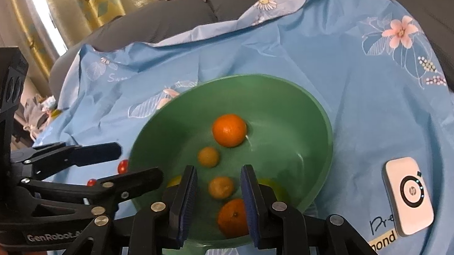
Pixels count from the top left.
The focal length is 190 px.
Moving straight from the camera at a steady speed, which of the green fruit at pixel (281, 194) or the smaller orange fruit at pixel (208, 156) would be reached sooner?
=> the green fruit
From the camera's view, would pushing the smaller orange fruit at pixel (208, 156) on its left side make it slide toward the green fruit at pixel (281, 194)?
=> yes
Suppose a person claims the smaller orange fruit at pixel (208, 156) is closer to the lens than the green fruit at pixel (281, 194). Is that person right or wrong?
=> wrong
